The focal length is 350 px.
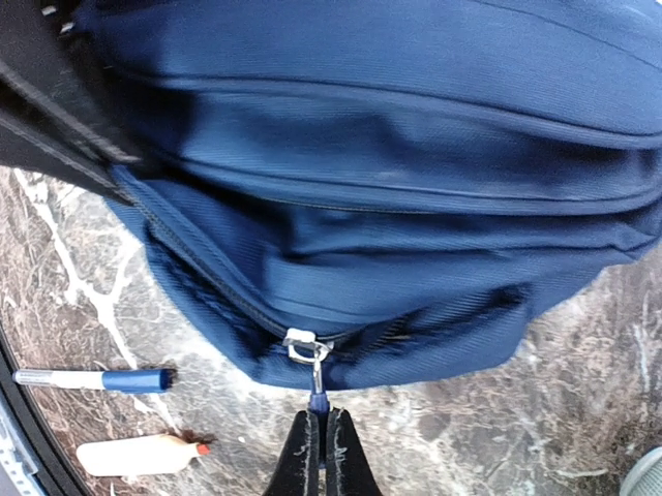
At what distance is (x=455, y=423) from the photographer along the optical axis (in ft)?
0.48

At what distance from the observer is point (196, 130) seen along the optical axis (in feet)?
0.32

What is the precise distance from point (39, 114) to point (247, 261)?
7.0 cm

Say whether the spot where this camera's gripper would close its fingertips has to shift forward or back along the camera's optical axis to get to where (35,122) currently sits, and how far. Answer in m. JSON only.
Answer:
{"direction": "back", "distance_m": 0.027}

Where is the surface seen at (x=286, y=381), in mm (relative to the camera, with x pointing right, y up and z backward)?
(-10, -39, -98)

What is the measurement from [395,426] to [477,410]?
4.0 cm

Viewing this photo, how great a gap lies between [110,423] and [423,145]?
0.22 meters

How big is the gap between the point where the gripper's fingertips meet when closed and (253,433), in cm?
8.3

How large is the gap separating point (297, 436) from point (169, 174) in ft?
0.27

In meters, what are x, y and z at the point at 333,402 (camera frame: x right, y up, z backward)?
(0.006, -0.070, -0.152)

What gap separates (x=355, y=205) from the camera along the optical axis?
0.09m

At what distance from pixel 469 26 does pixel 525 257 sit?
0.206 ft

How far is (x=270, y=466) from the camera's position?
0.16 metres

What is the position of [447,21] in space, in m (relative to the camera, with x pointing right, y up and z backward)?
(0.031, 0.057, -0.072)

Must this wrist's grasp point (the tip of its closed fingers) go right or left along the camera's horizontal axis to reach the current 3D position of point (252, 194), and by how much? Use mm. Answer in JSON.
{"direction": "left", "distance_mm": 20}

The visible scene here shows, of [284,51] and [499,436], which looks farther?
[499,436]

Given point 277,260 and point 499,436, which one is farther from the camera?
point 499,436

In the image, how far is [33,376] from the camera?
6.53 inches

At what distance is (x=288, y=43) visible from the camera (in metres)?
0.08

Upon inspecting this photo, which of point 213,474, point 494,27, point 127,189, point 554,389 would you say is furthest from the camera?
point 213,474

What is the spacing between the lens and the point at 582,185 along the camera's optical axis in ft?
0.25

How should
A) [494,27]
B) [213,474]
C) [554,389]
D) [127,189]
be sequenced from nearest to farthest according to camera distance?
[494,27], [127,189], [554,389], [213,474]

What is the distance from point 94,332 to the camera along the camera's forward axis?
0.17 metres

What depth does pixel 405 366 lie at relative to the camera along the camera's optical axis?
0.315ft

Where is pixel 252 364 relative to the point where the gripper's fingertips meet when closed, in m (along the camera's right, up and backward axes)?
(-0.021, 0.017, -0.007)

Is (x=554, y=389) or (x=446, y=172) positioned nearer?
(x=446, y=172)

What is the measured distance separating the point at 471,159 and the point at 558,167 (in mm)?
25
